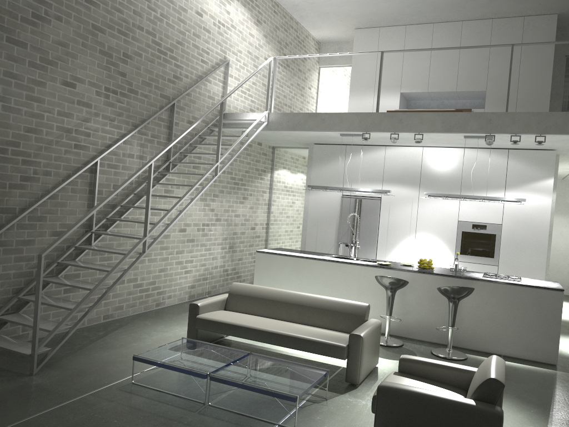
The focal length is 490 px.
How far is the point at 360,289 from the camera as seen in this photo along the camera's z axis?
287 inches

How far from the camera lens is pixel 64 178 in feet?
19.1

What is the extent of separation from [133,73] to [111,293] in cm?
300

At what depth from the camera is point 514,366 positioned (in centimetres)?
610

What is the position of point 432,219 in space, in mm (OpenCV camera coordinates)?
(2621, 103, 8723)

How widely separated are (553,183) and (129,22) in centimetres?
687

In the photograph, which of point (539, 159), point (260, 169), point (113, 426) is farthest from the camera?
point (260, 169)

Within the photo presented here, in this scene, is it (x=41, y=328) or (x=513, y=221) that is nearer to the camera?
(x=41, y=328)

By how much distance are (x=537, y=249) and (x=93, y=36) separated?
7300mm

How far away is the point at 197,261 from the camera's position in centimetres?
847

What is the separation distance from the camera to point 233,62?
899 centimetres

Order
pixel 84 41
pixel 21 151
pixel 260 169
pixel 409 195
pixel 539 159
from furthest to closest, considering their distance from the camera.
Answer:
pixel 260 169, pixel 409 195, pixel 539 159, pixel 84 41, pixel 21 151

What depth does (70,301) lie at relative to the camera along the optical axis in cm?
529

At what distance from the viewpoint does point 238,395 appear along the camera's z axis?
450 cm

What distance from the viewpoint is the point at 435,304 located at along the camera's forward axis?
685cm

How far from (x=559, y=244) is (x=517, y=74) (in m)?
5.20

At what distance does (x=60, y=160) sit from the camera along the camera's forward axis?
226 inches

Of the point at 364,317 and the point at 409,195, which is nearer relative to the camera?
the point at 364,317

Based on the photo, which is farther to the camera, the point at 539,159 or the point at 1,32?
the point at 539,159

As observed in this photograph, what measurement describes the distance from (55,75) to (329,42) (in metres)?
8.52

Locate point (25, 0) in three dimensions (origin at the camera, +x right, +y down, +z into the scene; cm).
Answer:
(-272, -224, 517)

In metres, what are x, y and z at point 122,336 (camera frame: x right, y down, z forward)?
(-1.98, 1.50, 6.02)

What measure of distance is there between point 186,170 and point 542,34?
7640mm
